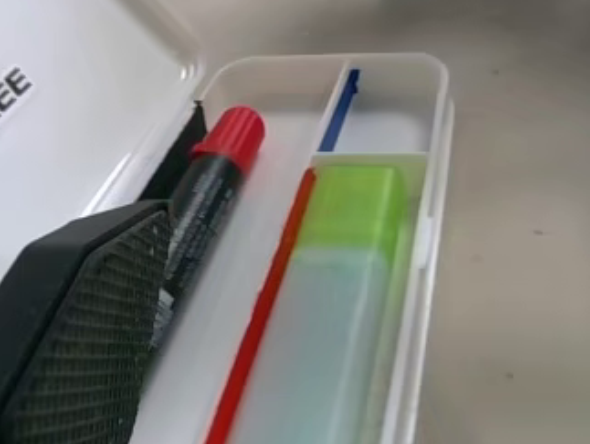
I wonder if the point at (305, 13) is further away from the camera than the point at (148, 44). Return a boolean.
True
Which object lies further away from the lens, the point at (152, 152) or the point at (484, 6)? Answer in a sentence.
The point at (484, 6) sits farther back.
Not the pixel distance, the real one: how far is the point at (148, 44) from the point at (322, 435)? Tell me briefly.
Around 5.9 inches, point to point.
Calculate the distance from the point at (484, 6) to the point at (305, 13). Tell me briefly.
About 3.1 inches, straight-line.
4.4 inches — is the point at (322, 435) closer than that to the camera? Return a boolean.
False
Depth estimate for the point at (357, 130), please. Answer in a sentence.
I'd say 9.6 inches.
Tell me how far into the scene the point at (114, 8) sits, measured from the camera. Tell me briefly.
Looks like 9.4 inches.
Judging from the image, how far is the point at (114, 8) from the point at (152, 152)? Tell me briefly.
About 2.1 inches.
